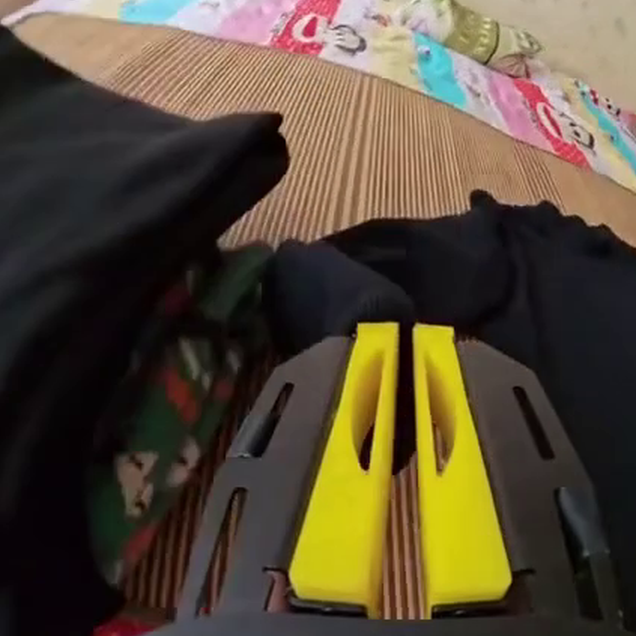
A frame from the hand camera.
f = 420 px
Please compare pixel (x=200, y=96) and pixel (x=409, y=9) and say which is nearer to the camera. Pixel (x=200, y=96).
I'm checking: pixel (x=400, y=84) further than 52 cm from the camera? Yes.
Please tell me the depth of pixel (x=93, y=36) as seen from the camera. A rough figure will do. 87 cm.
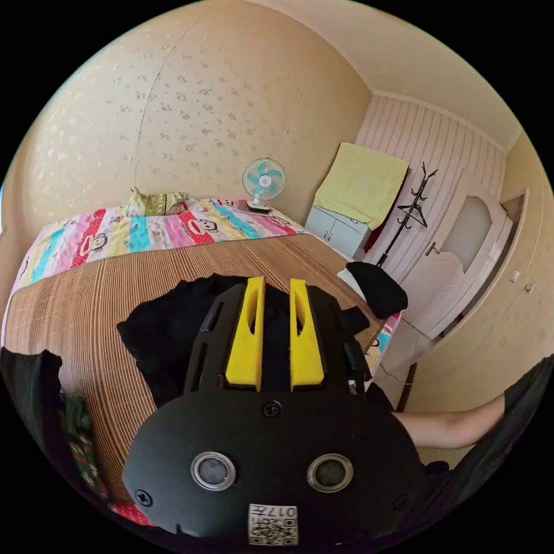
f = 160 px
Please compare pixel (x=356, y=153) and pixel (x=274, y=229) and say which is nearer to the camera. Pixel (x=274, y=229).
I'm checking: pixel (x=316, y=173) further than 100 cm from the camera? Yes.
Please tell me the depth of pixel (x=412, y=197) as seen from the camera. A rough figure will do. 192 cm.
